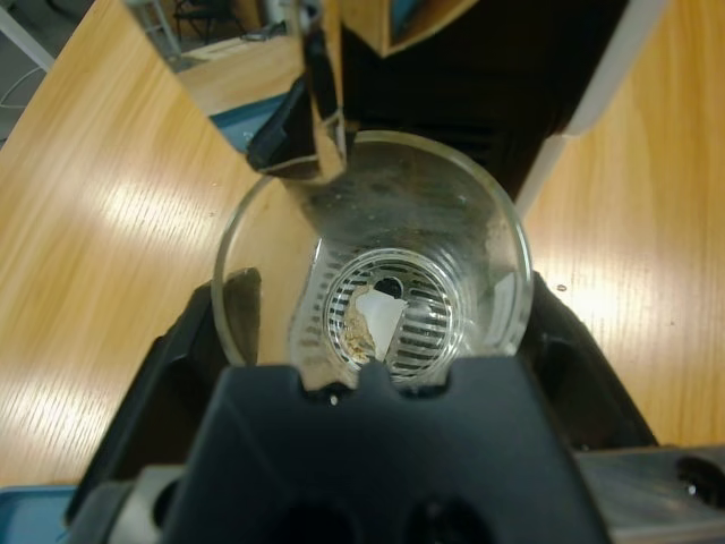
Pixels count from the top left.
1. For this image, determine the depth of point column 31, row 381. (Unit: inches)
About 8 in.
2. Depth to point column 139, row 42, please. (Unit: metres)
About 0.28 m.
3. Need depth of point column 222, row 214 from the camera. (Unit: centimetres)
About 22 cm.
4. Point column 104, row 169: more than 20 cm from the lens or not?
Yes.
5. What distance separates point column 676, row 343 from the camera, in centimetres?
About 16 cm.
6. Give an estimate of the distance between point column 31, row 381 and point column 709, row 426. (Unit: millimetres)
About 374 mm.
